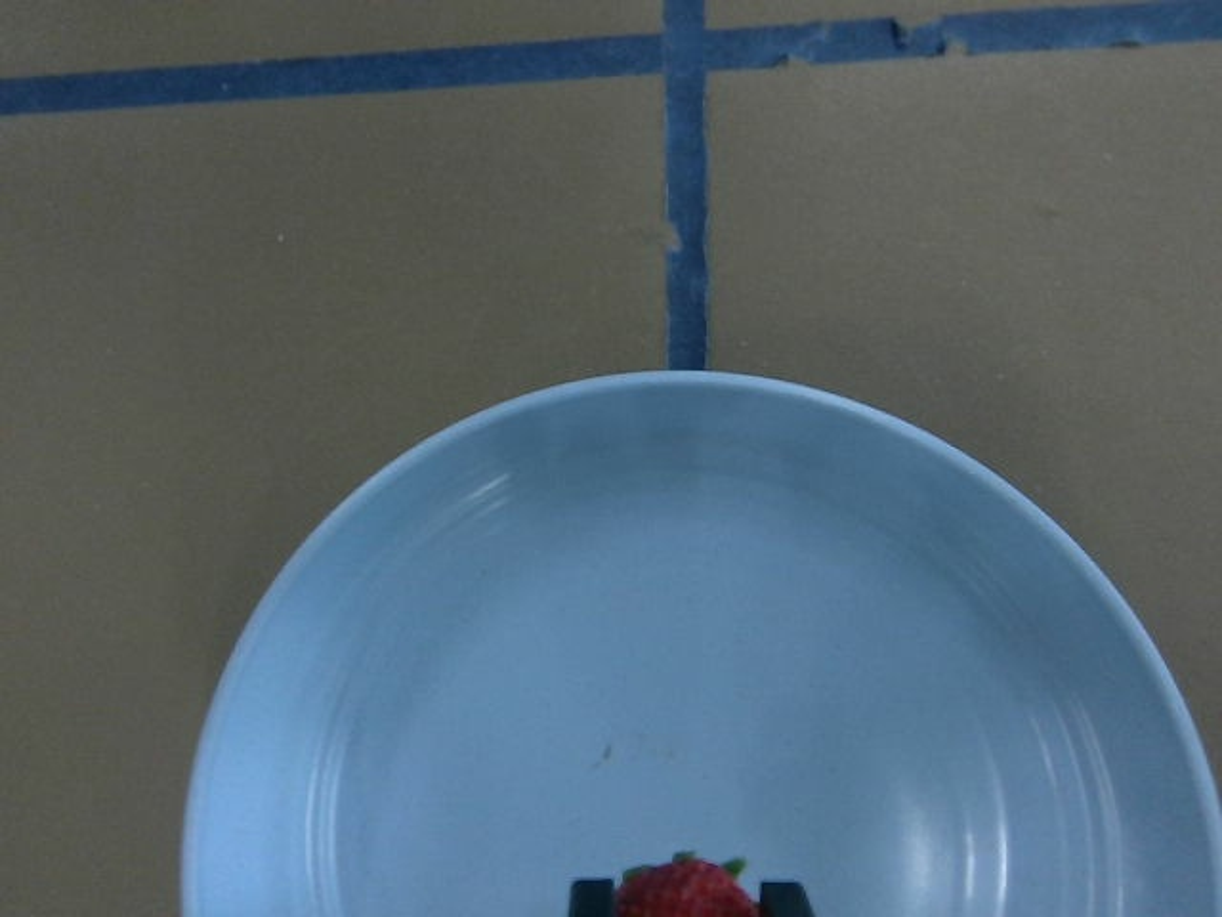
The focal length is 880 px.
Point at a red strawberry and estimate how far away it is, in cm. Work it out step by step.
Position in the image: (690, 887)
Endpoints: (621, 885), (737, 885)
Size in pixels = 737 − 621 = 116 px
Physical size ≈ 2.1 cm
Distance = focal length × physical size / size in pixels = 880 × 2.1 / 116 = 15.9 cm
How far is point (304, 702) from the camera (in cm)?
19.1
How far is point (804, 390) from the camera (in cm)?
17.2
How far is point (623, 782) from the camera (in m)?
0.194
